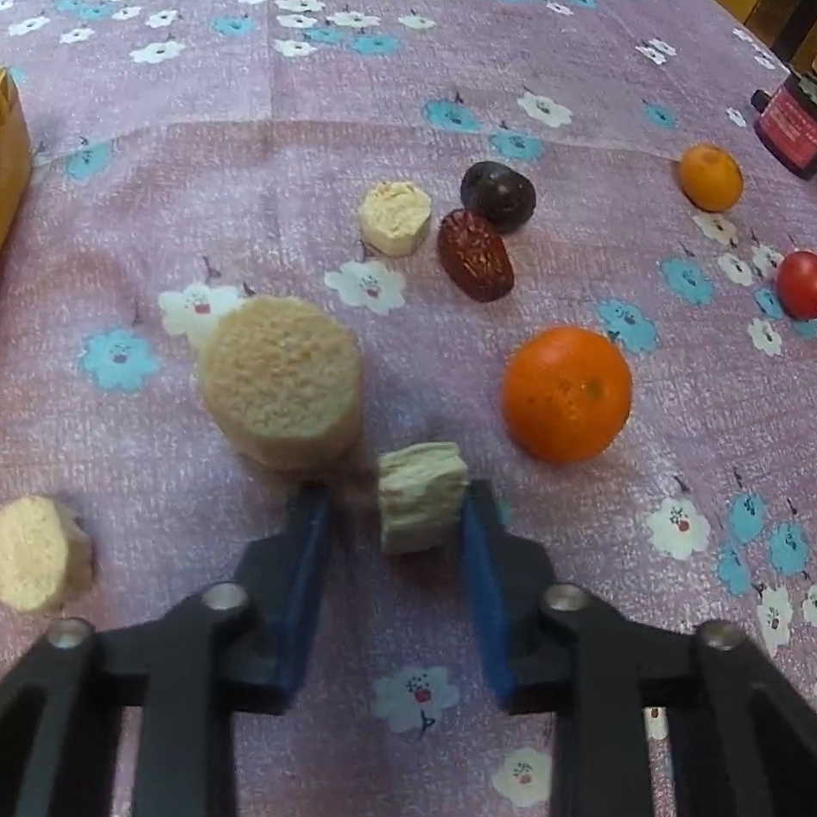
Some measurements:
If the two were slid sideways, each keeping its distance from the camera, until they overlapped in the picture, which of the red date or the beige disc would be partly hidden? Format: JSON
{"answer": "the red date"}

To make the red date bump the large beige cylinder at (281, 383) by a sideways shove, should the shove go leftward or rightward, as the camera sees it? Format: JSON
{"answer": "leftward"}

Which way do you tap the large beige cylinder at (281, 383), left or right in this view, to open the gap between it and the big orange at (566, 393)? Format: JSON
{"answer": "left"}

If you scatter-plot the objects' pixel coordinates on matplotlib's default y-up axes without inverting them, which of the beige disc or the dark plum is plotted higher? Format: JSON
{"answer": "the beige disc"}

To keep the beige disc from colliding with the red date, which sideways direction in the image should it not be moved, left or right? Format: JSON
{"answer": "right"}

Suppose the red date and the beige disc traded spots. Would the red date then be farther from the camera than the beige disc? Format: JSON
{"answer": "no"}

